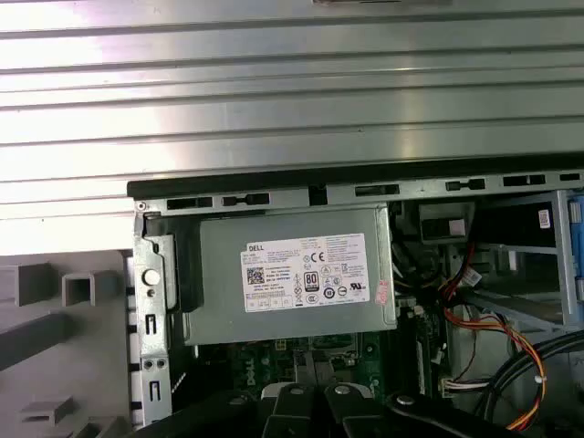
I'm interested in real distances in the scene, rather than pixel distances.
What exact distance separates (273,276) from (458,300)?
200mm

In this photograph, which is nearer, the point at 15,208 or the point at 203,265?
the point at 203,265

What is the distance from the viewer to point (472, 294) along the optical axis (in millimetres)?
333

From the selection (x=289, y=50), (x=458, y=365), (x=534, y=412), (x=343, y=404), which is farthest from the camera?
(x=289, y=50)

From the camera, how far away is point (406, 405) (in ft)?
0.314

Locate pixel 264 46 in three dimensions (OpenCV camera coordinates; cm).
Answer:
(-3.0, -19.1, 38.7)

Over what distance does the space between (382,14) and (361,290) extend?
324 millimetres

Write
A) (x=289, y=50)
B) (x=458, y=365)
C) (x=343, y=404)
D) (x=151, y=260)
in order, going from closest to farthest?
(x=343, y=404)
(x=151, y=260)
(x=458, y=365)
(x=289, y=50)

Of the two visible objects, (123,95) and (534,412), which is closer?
(534,412)

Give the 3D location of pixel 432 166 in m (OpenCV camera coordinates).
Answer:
(0.085, -0.034, 0.218)

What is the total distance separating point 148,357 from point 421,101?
1.168ft

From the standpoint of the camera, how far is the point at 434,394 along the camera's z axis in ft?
1.094

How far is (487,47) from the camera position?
39.3cm

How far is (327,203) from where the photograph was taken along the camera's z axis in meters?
0.216

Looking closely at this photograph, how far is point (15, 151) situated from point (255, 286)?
333 mm

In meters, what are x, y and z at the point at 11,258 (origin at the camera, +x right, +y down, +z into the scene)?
(-0.291, 0.037, 0.369)

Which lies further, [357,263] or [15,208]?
[15,208]

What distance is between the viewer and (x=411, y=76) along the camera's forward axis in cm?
39.0

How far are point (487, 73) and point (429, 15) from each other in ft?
0.298

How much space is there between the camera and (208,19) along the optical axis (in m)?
0.386

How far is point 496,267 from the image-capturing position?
374 millimetres

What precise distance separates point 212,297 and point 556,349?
11.03 inches

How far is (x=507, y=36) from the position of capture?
394mm
